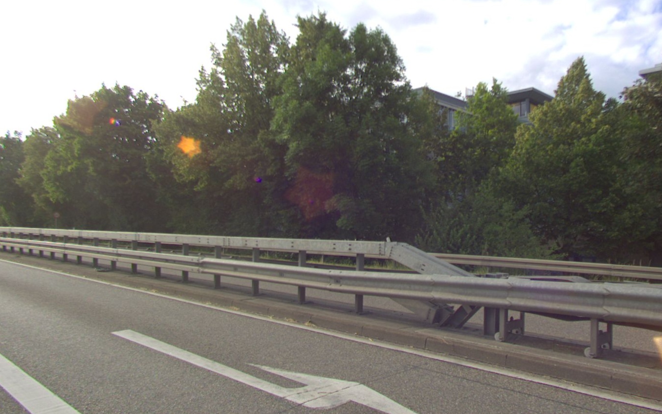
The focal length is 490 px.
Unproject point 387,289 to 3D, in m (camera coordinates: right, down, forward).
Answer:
(0.77, 1.08, 6.48)

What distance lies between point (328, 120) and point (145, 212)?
83.8 feet

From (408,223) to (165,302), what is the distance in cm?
2386

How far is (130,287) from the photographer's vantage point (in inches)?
444

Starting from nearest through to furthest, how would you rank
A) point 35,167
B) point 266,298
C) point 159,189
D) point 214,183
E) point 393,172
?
point 266,298 < point 393,172 < point 214,183 < point 159,189 < point 35,167

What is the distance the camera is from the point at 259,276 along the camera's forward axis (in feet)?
28.0

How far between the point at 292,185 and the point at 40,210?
147ft

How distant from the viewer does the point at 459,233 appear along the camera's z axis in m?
20.0

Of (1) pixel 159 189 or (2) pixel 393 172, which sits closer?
(2) pixel 393 172

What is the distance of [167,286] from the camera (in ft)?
35.4

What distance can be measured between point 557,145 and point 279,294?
1994 cm

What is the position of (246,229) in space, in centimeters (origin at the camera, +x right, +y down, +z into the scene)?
(-525, 141, 3105)

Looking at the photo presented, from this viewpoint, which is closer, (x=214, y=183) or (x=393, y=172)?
(x=393, y=172)

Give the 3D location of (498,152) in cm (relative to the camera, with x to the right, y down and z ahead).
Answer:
(1142, -358, 3260)

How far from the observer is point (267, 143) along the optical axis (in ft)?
80.9

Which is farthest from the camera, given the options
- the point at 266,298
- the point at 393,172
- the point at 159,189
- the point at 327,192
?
the point at 159,189

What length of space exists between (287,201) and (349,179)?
11.7 ft

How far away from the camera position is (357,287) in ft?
22.7

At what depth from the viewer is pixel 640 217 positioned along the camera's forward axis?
2173 centimetres

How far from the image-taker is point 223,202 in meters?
34.4

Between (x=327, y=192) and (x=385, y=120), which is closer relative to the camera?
(x=385, y=120)

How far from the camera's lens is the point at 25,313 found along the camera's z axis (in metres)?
8.19

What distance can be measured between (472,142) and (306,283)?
27.7m
